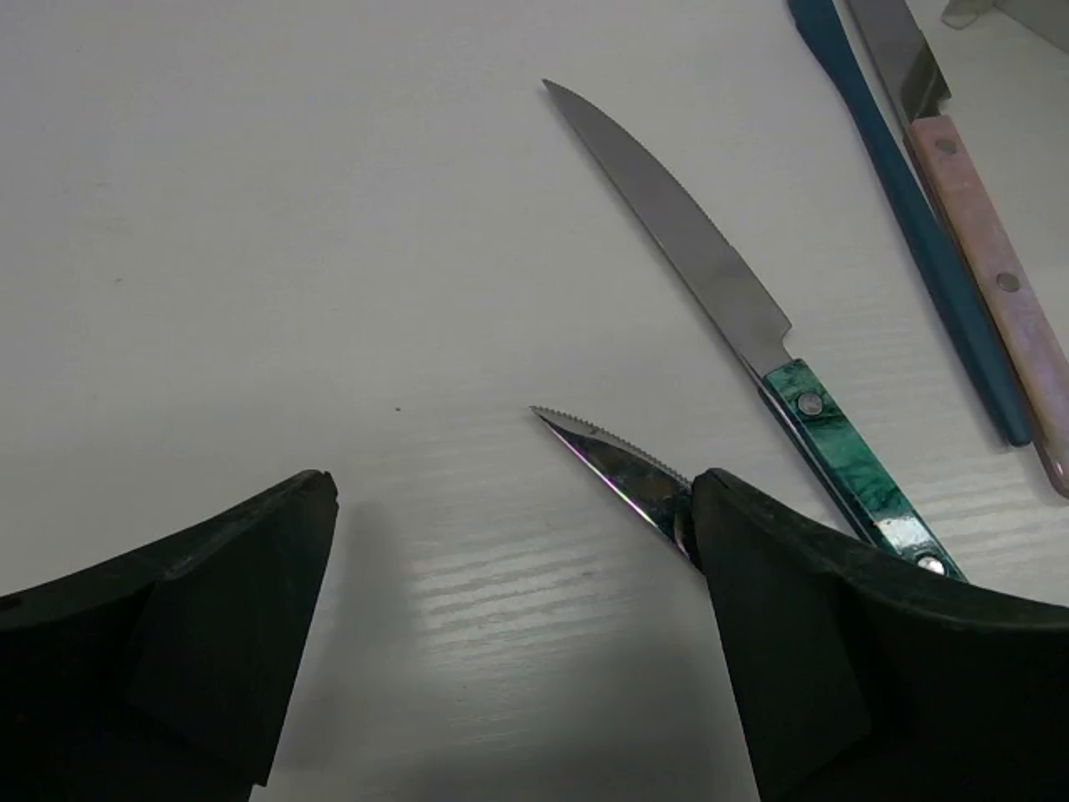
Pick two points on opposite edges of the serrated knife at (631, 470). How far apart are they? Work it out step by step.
True size ≈ 1.2 cm
Opposite edges: (614, 490), (647, 454)
Size in pixels = sqrt((647 - 614)^2 + (490 - 454)^2) = 49 px
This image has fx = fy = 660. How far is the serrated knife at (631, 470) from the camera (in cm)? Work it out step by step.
Distance = focal length * true size / size in pixels = 660 * 1.2 / 49 = 16.2 cm
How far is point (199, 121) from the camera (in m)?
0.216
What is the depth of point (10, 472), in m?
0.176
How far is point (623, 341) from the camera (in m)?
0.179
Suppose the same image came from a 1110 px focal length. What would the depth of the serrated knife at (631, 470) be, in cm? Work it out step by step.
Distance = focal length * true size / size in pixels = 1110 * 1.2 / 49 = 27.2 cm
